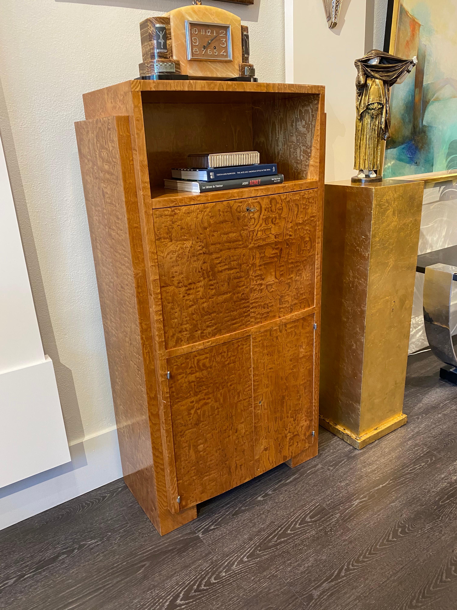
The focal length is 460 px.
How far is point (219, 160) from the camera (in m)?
1.464
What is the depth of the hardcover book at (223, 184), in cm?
145.6
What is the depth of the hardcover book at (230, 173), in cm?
145.5
